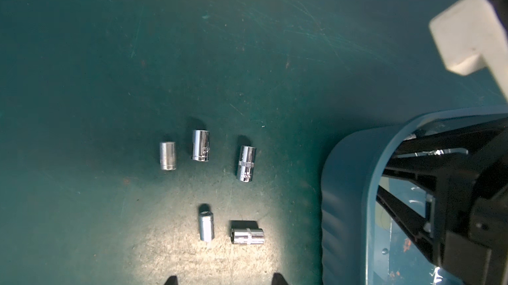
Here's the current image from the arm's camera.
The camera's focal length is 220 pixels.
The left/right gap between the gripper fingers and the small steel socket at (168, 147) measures 4 cm left.
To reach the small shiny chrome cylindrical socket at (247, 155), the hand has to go right.
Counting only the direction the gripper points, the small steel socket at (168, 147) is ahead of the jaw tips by 7 cm.
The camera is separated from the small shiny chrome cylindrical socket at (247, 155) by 16 cm.
